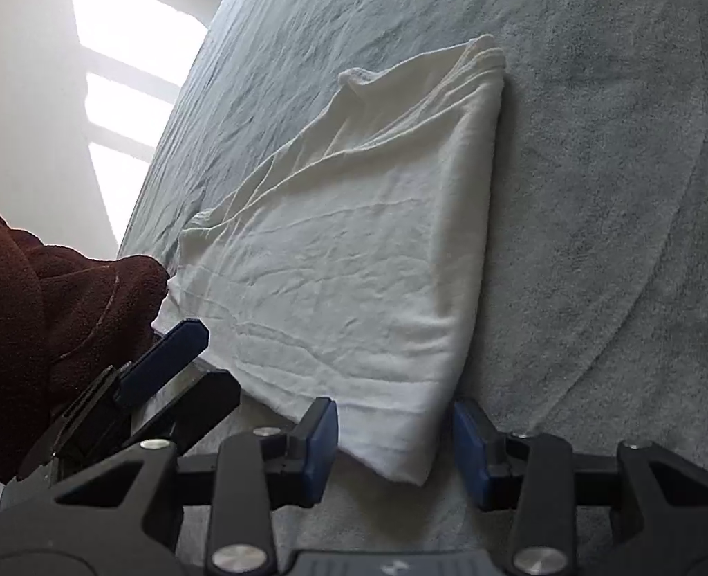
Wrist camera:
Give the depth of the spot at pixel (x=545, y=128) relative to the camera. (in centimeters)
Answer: 16.1 centimeters, roughly.
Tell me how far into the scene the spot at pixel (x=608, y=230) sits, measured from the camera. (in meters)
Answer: It's 0.128 meters away.
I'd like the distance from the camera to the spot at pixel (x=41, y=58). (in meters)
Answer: 1.640 meters.
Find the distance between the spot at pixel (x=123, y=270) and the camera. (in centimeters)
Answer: Somewhere near 63.4 centimeters.
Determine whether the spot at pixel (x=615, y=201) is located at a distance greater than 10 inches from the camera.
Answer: No.
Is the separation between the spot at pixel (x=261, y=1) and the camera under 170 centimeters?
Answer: Yes.
